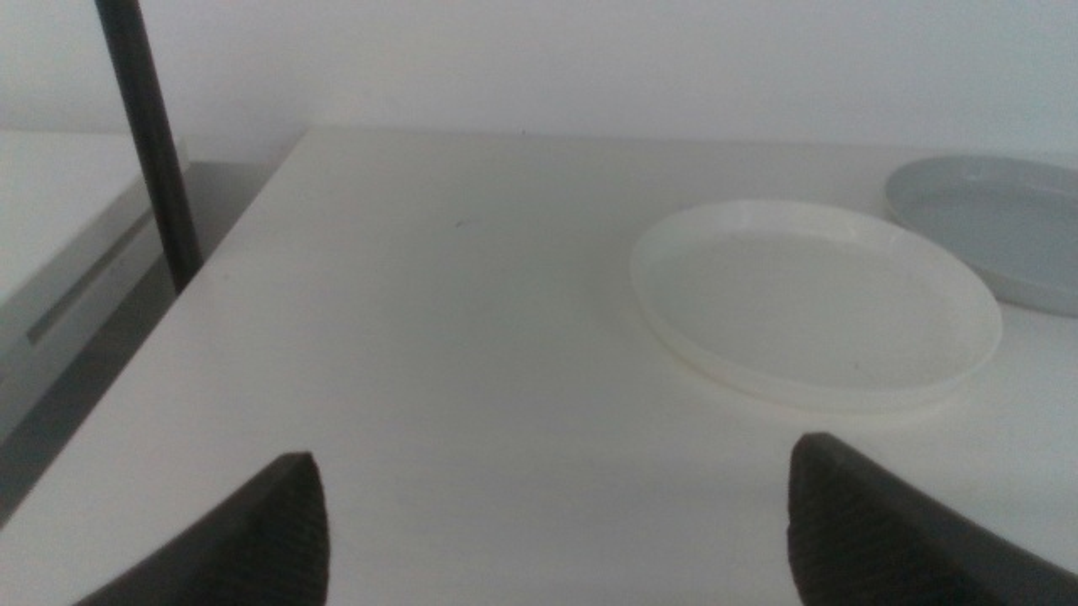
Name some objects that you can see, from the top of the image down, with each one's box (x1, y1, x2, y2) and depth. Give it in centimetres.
black pole: [96, 0, 202, 293], 36.0 cm
gray round tray: [886, 157, 1078, 316], 51.1 cm
white round tray: [632, 200, 1002, 412], 41.7 cm

